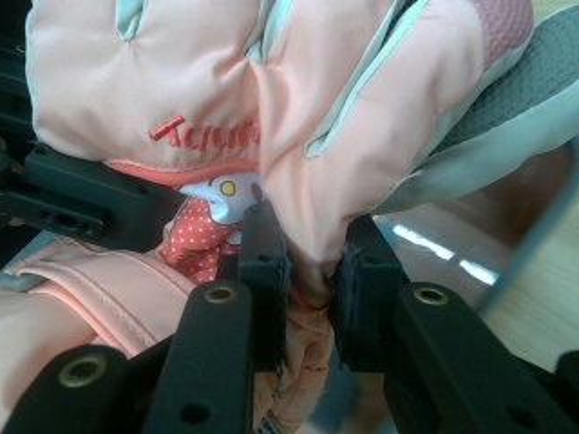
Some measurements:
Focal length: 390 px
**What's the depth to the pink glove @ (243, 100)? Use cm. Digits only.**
8.5

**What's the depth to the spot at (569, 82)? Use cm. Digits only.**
8.2

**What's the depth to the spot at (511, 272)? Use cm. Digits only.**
24.2

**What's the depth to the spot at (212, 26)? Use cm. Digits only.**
7.7

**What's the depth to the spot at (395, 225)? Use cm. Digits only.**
27.9

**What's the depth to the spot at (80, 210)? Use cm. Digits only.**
8.2

